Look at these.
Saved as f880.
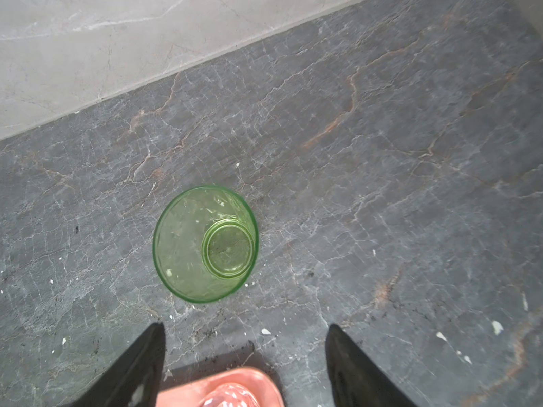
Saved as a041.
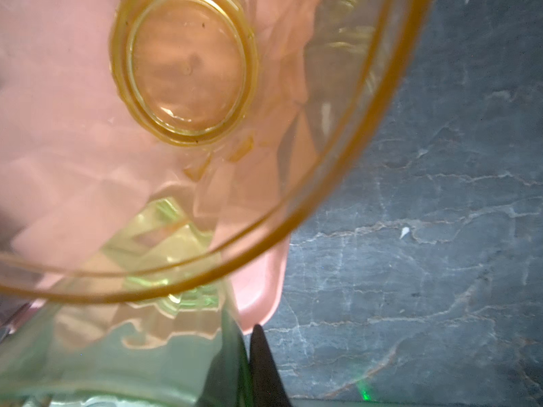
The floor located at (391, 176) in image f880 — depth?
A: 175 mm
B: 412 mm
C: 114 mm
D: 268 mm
D
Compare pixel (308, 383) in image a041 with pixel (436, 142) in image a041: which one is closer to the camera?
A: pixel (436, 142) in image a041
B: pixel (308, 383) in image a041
A
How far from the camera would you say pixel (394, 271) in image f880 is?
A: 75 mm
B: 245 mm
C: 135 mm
B
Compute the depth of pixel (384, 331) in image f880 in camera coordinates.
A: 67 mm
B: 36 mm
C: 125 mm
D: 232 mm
D
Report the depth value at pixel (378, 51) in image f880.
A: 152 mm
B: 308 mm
B
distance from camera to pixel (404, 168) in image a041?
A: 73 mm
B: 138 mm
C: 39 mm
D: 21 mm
B
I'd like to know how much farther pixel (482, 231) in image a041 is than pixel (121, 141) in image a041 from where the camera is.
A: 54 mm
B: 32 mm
A
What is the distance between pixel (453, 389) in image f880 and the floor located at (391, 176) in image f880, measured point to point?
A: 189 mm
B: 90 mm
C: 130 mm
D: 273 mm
A
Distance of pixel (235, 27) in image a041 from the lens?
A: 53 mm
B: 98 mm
B
